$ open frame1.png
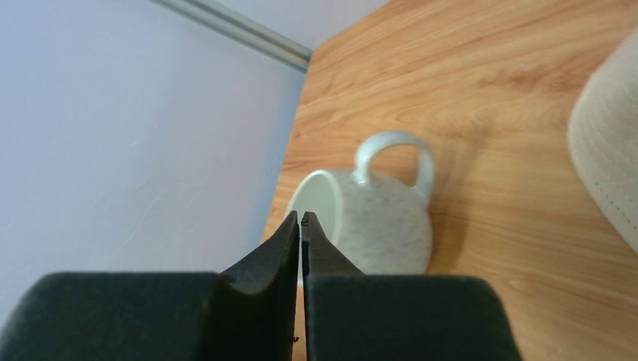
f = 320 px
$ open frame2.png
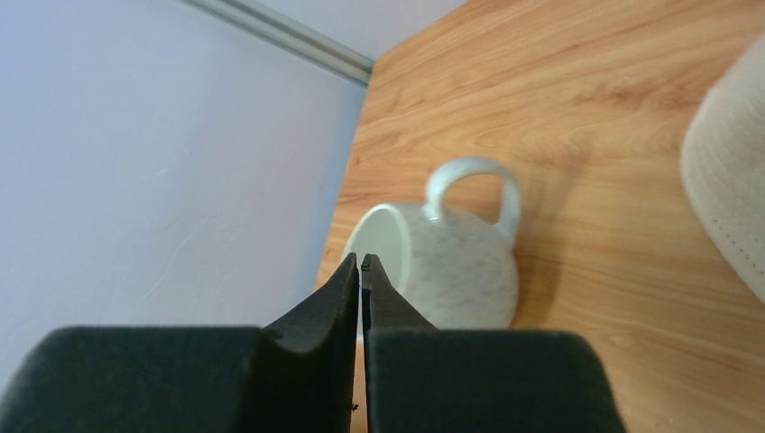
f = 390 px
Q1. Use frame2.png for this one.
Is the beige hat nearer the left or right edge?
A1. right

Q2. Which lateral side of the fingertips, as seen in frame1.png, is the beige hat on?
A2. right

